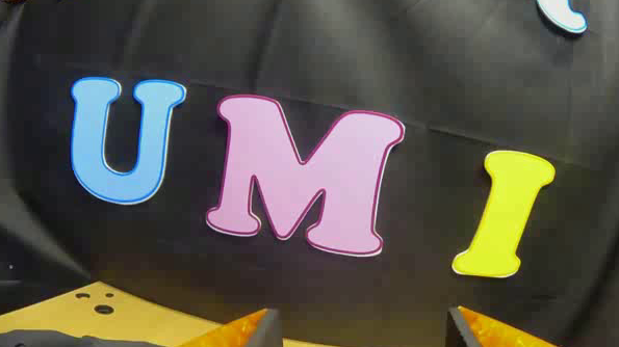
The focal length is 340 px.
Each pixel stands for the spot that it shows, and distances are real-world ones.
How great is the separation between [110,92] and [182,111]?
201mm

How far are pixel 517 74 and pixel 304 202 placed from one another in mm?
535

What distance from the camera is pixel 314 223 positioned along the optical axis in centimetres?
62.8

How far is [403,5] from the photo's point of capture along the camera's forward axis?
598 mm

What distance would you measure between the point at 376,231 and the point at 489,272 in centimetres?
27.4

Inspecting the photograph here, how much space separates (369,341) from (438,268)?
271 mm

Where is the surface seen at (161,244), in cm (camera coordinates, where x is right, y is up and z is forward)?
(-33.8, -17.9, 69.0)

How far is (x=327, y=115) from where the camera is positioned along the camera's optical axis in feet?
2.024

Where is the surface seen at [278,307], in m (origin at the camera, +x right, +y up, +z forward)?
(-0.078, -0.335, 0.688)

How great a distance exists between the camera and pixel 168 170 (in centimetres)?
65.5

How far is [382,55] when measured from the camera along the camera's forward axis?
608mm

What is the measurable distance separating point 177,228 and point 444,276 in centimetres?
57.5

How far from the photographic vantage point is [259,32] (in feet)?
2.079

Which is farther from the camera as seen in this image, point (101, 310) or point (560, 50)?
point (101, 310)

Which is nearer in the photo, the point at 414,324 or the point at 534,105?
the point at 534,105

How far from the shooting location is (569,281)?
579mm

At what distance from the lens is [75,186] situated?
67.7 cm

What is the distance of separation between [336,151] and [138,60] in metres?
0.507

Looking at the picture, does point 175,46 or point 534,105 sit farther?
point 175,46

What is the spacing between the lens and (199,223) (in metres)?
0.663

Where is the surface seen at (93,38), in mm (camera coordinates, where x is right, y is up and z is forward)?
(-564, 373, 646)
